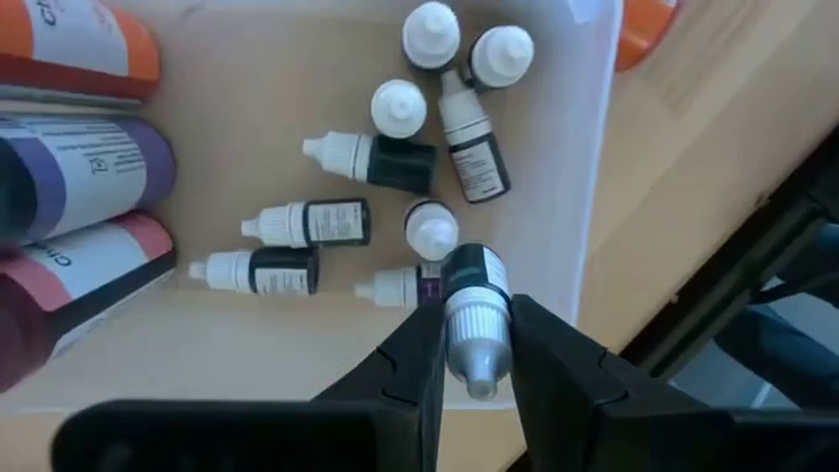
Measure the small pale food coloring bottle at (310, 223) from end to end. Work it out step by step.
True size ≈ 5.0 cm
Opposite edges: (241, 226), (369, 221)
Apparent size = sqrt((369 - 241)^2 + (226 - 221)^2) = 128 px
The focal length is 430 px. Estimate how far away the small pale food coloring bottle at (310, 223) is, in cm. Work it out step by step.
Depth = focal length * true size / apparent size = 430 * 5.0 / 128 = 16.8 cm
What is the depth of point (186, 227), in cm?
17.1
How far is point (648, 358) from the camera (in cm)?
20.5
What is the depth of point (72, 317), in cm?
11.8
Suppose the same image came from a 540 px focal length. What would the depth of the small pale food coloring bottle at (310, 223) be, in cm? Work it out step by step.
Depth = focal length * true size / apparent size = 540 * 5.0 / 128 = 21.1 cm
